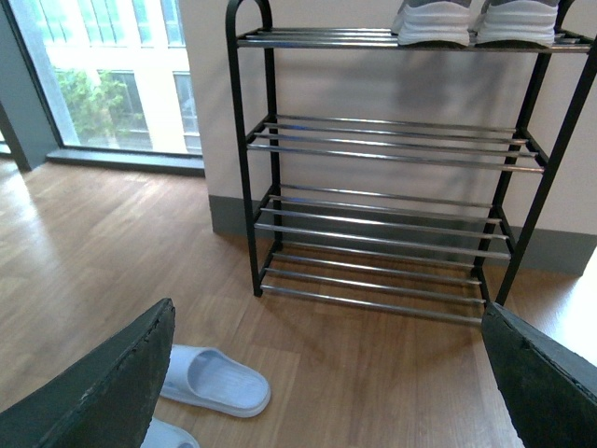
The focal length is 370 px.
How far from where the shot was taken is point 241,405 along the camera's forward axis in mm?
620

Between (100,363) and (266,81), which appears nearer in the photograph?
(100,363)

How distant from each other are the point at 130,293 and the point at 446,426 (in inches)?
27.79

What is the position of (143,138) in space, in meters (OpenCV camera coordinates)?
(-0.615, -0.355, 1.461)

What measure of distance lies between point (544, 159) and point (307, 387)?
0.538 metres

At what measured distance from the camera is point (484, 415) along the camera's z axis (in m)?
0.612

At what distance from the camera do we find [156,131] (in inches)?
56.33

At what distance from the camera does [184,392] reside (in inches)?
25.05

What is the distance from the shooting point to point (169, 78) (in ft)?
4.301

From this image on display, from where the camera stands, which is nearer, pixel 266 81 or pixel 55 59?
pixel 266 81

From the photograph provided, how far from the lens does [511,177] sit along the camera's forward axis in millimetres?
779

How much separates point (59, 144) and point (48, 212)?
0.514 m

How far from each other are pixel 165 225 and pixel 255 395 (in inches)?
25.10

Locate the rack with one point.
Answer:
(392, 155)

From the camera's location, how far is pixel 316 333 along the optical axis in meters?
0.758

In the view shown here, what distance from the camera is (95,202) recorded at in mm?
1226

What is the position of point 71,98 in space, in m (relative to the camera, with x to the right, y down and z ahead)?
(-0.886, -0.507, 1.434)

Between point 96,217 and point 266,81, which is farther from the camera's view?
point 96,217
